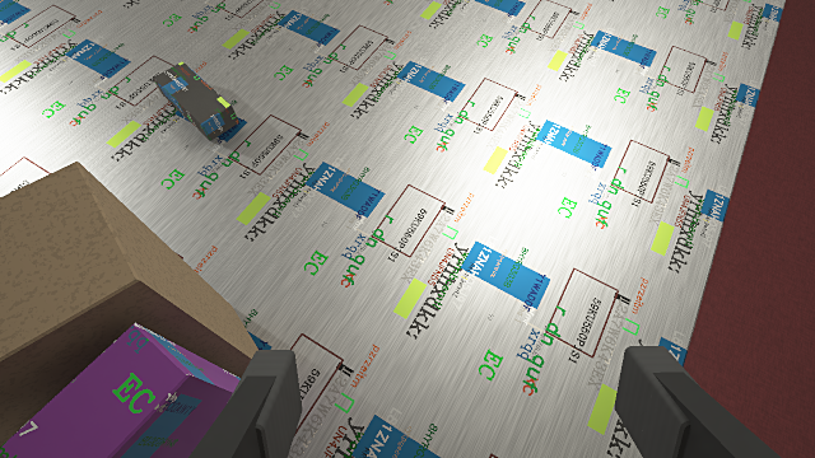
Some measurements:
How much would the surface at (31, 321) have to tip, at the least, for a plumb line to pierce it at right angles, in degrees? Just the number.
0

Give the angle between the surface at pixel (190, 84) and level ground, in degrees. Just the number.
0

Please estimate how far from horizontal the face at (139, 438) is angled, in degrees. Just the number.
89

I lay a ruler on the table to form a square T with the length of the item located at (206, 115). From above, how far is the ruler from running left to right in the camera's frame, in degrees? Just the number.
48

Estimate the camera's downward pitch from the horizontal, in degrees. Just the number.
62

